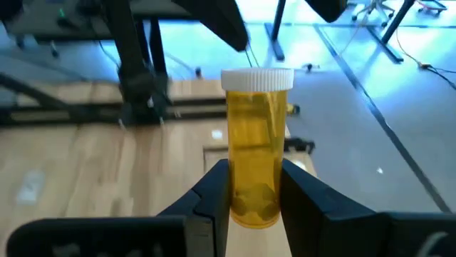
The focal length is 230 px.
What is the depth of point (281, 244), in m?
0.340
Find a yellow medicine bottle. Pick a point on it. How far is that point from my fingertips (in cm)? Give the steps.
Where the fingertips would meet: pixel (254, 167), depth ~ 10.9 cm
Yellow medicine bottle: pixel (257, 143), depth ~ 8.7 cm
Ahead = object depth - fingertip depth = 8.7 - 10.9 = -2.2 cm
Right of the fingertips ~ -0.1 cm
Down from the fingertips ~ -1.3 cm
Distance = sqrt(ahead**2 + right**2 + down**2) = sqrt((-2.2)**2 + (-0.1)**2 + (-1.3)**2) = 2.6 cm
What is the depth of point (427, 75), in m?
2.522
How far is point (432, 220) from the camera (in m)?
0.035
